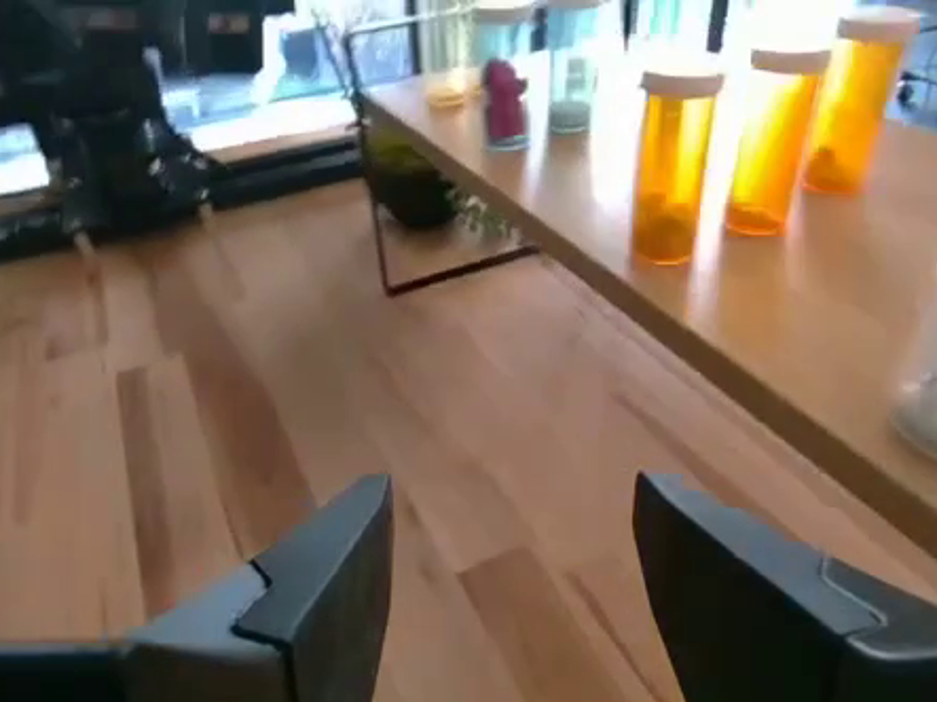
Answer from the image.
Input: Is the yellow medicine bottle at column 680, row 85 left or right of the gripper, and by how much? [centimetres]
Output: right: 5.2 cm
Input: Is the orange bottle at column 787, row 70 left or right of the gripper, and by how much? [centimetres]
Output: right: 8.9 cm
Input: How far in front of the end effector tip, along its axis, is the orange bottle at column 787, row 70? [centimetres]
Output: 13.2 cm
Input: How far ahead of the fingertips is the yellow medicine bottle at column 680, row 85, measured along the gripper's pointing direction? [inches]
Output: 4.6 in
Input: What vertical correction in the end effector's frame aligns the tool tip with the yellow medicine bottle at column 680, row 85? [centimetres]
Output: up: 6.6 cm
